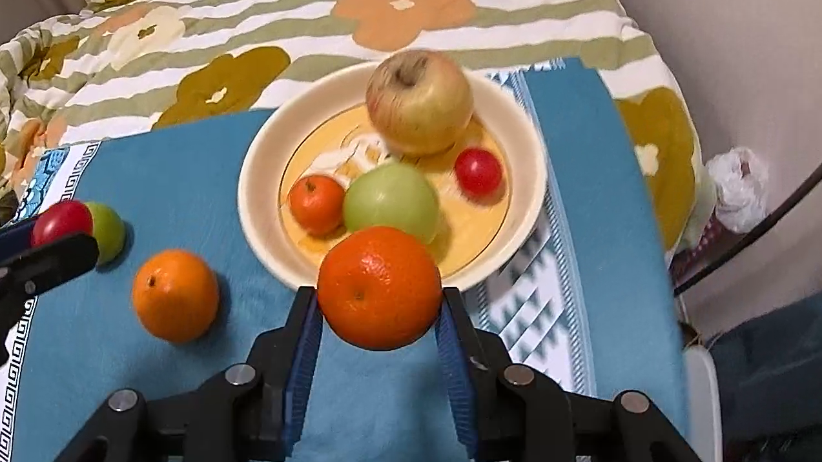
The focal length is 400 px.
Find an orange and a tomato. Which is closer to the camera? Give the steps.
Orange: pixel (380, 287), depth ≈ 10.1 cm
Tomato: pixel (476, 168), depth ≈ 23.9 cm
Comparison: 10.1 < 23.9
Closer to the camera: orange
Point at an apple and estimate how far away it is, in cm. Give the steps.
Location: (419, 95)
Endpoints: (369, 118), (469, 85)
Size in the image = √((469 − 369)² + (118 − 85)²) = 105 px
Actual size ≈ 6.7 cm
Distance = focal length × actual size / size in the image = 400 × 6.7 / 105 = 25.5 cm
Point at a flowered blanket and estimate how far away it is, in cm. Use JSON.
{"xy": [243, 33], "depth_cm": 78.3}
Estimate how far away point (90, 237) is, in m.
0.132
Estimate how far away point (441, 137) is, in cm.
24.5
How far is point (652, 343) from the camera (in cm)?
17.8
